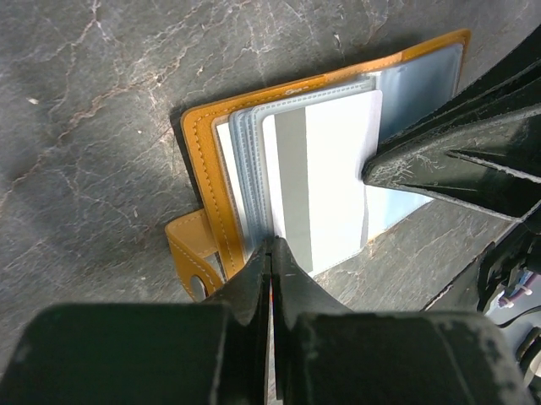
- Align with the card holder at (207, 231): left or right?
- Left.
